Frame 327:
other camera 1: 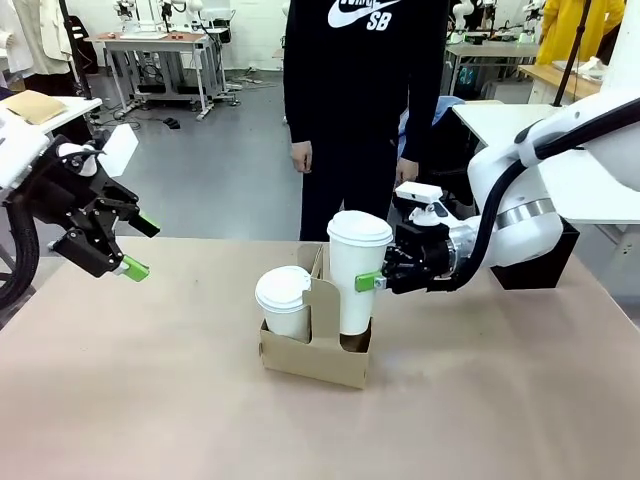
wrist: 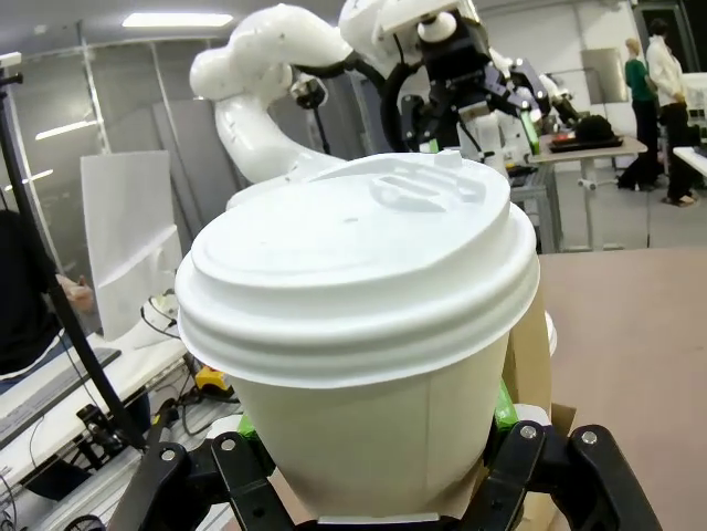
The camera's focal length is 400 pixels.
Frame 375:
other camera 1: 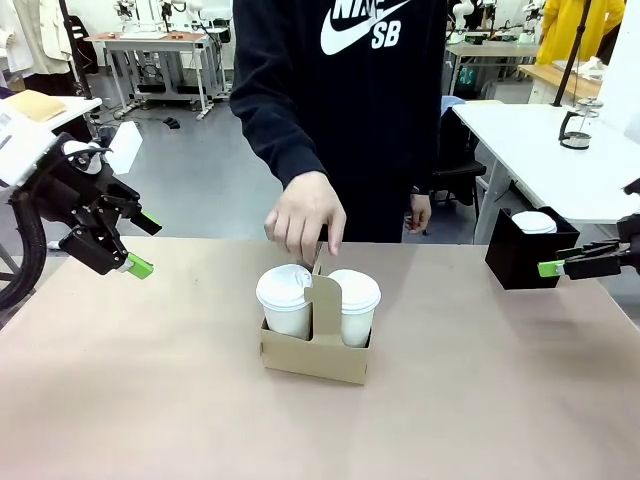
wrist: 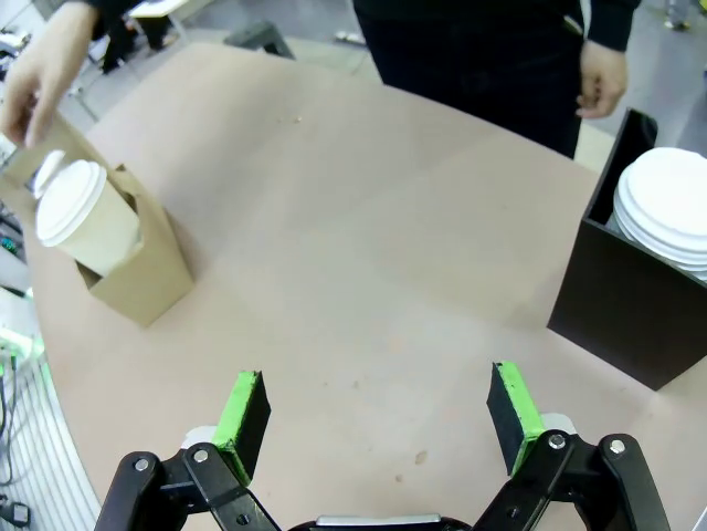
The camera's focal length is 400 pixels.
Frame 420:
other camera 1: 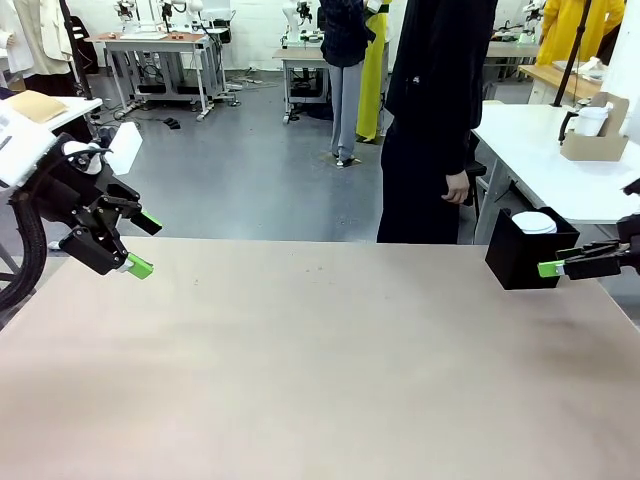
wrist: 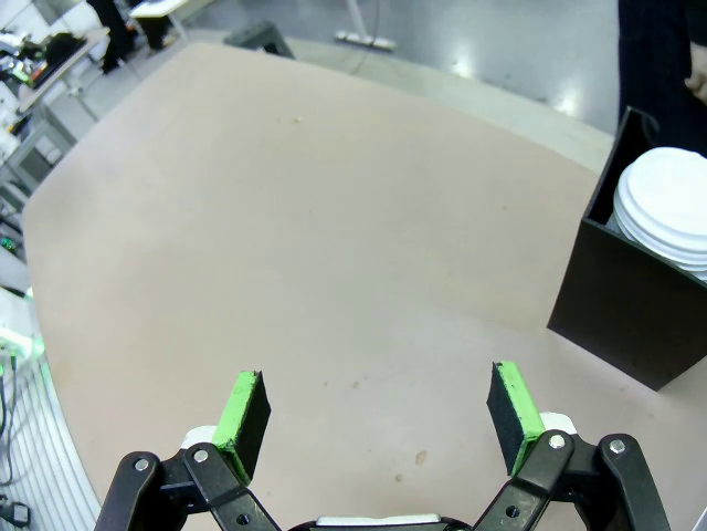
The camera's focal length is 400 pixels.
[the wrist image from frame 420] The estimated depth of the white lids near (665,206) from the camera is 17.1 cm.
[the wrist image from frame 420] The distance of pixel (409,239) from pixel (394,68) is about 200.1 cm.
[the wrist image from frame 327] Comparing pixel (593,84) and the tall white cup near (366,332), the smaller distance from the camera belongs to the tall white cup near (366,332).
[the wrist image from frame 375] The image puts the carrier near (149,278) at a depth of 37.9 cm.
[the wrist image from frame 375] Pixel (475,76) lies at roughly 47.2 cm from the camera.
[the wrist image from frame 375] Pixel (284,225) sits 42.6 cm from the camera.
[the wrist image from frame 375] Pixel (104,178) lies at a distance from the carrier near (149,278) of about 11.4 cm.
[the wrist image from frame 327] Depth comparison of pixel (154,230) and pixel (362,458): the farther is pixel (154,230).
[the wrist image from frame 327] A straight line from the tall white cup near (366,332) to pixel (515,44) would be 645.3 cm long.
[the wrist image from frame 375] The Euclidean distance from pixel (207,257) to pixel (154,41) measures 440.2 cm.
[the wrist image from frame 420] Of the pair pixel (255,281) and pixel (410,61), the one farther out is pixel (410,61).
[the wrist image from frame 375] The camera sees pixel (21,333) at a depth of 64.9 cm.
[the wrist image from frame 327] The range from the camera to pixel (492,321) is 6.7 cm.
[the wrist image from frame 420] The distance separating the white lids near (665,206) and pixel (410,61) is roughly 219.3 cm.
